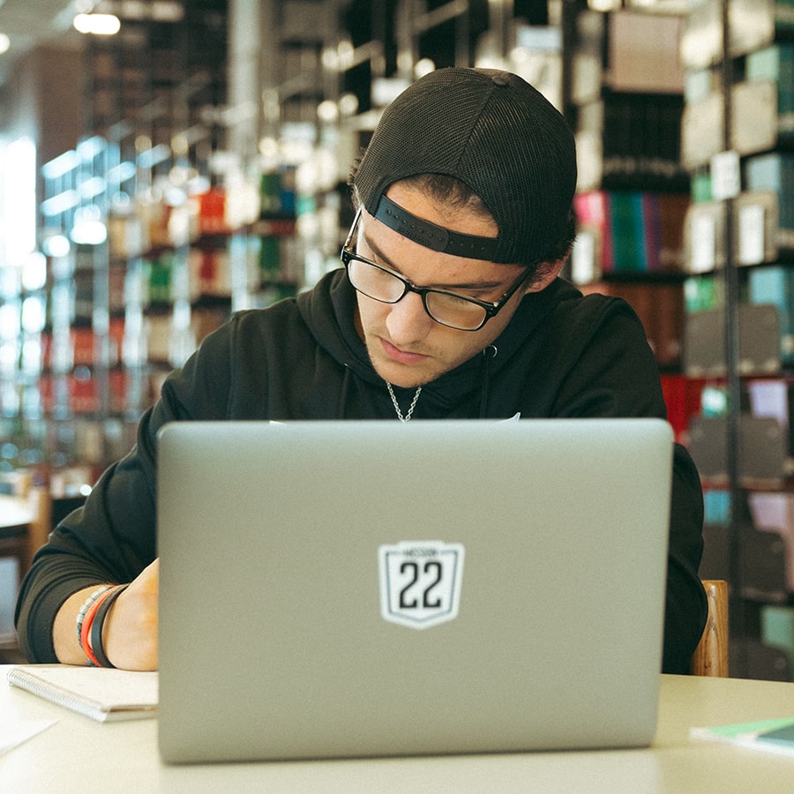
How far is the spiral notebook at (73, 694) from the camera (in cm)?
140.3
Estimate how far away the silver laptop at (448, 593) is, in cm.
117.8
